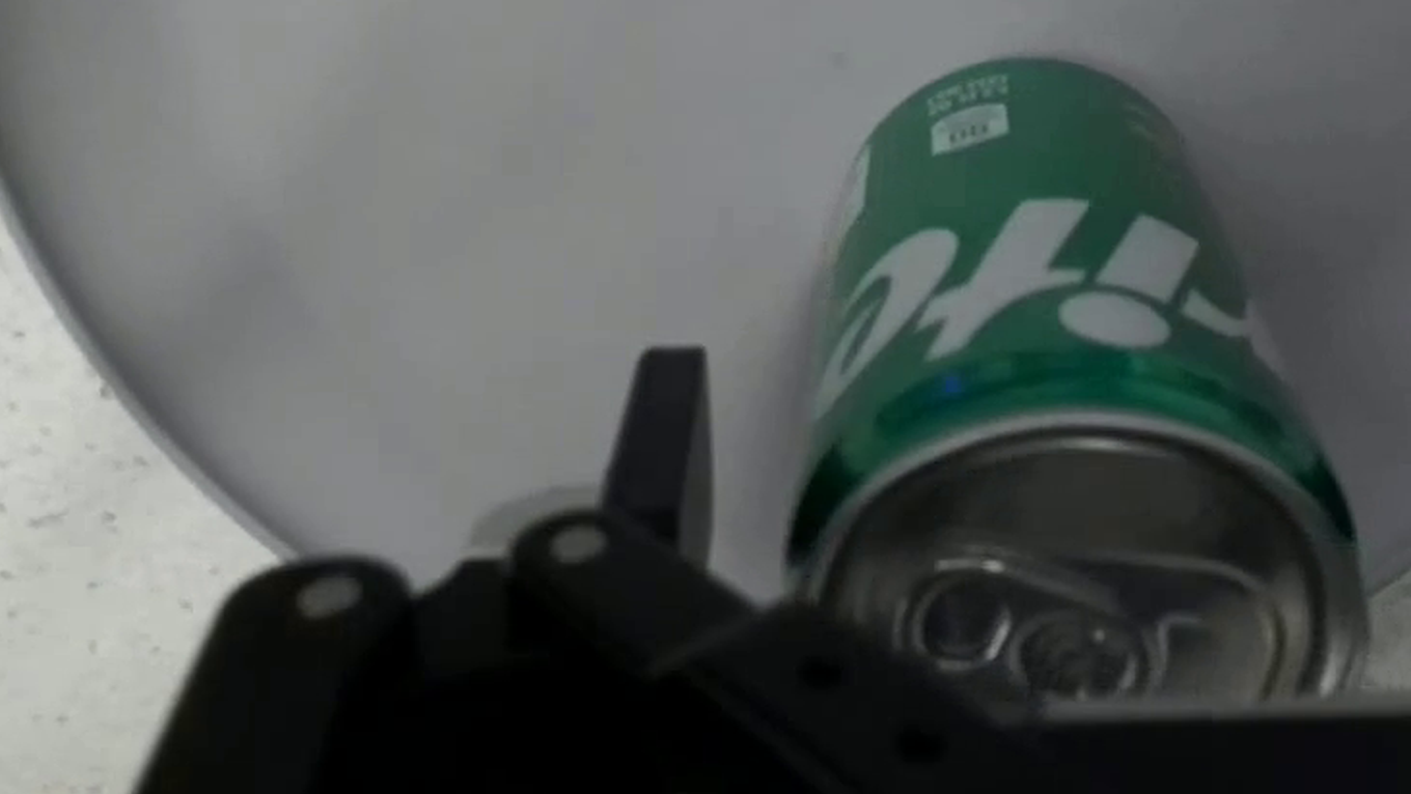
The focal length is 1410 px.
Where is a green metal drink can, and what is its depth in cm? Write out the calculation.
Position in the image: (1072, 520)
Endpoints: (816, 392), (1277, 377)
Apparent size = √((1277 − 816)² + (392 − 377)²) = 461 px
Physical size ≈ 4.7 cm
Distance = focal length × physical size ÷ apparent size = 1410 × 4.7 ÷ 461 = 14.4 cm
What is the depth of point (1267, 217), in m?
0.223
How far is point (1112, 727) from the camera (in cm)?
9.3
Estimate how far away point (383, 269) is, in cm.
23.9
